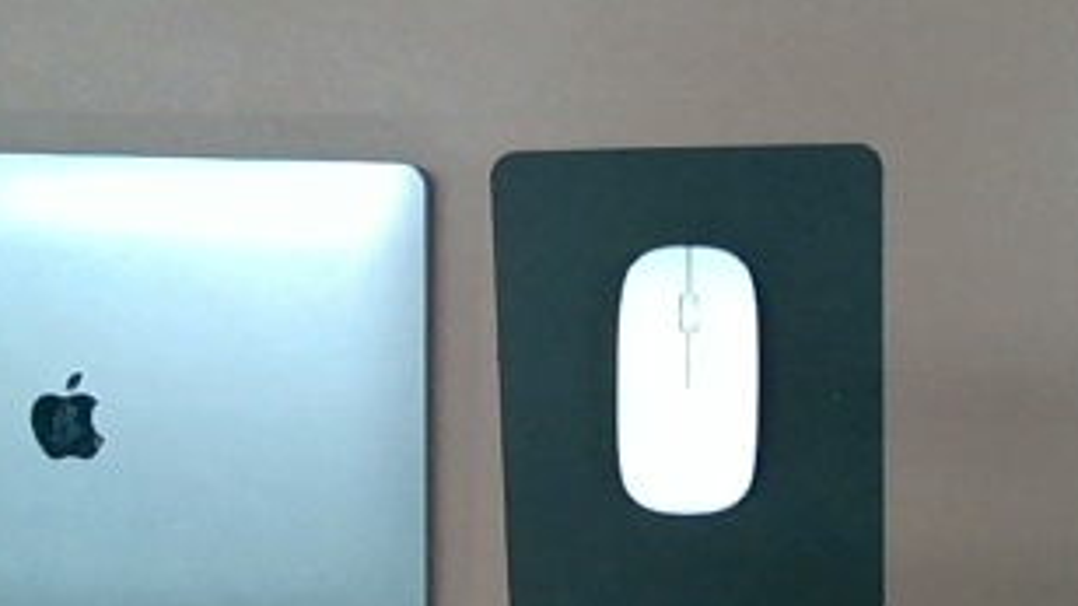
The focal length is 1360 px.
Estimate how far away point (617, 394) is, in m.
0.580
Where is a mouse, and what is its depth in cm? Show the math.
Position in the image: (687, 387)
Edge pixels: (687, 246), (687, 513)
Apparent size = 513 − 246 = 267 px
True size ≈ 11.2 cm
Distance = focal length × true size ÷ apparent size = 1360 × 11.2 ÷ 267 = 57.0 cm
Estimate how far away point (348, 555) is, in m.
0.584
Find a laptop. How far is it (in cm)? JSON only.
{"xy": [40, 404], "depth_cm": 56.9}
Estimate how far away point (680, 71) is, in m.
0.565
